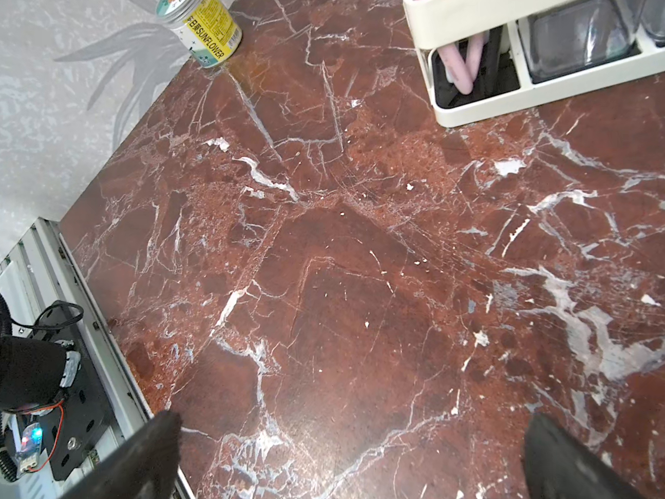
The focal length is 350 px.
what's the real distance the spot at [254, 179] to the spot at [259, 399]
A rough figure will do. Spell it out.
Eight inches.
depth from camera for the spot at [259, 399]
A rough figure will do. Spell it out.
Eleven inches.
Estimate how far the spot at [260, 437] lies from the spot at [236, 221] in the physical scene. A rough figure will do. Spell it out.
Eight inches.
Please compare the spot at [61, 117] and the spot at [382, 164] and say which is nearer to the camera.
The spot at [382, 164].
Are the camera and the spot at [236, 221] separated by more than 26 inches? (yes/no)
No.
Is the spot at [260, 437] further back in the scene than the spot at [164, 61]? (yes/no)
No.
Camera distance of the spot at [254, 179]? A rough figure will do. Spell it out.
Fifteen inches.
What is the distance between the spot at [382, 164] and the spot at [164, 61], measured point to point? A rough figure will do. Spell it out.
Twenty inches.
